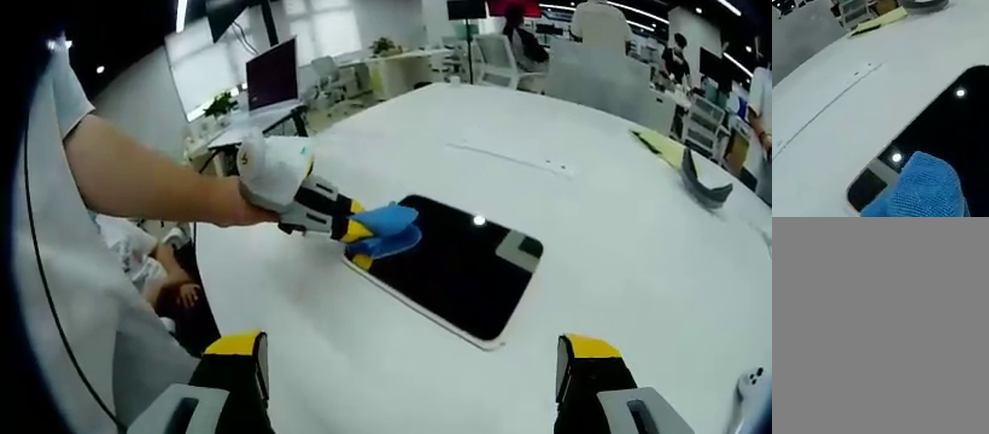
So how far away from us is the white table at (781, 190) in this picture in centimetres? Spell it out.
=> Twenty-five centimetres.
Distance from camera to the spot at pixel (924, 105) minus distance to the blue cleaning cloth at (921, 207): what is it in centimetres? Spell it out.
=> Fifteen centimetres.
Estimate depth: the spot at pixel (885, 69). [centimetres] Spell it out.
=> Forty centimetres.
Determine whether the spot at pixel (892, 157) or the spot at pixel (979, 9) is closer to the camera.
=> The spot at pixel (892, 157).
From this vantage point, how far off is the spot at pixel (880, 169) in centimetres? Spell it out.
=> Nineteen centimetres.
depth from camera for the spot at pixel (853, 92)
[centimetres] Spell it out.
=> Thirty-seven centimetres.
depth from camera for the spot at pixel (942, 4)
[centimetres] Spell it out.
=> Sixty-seven centimetres.
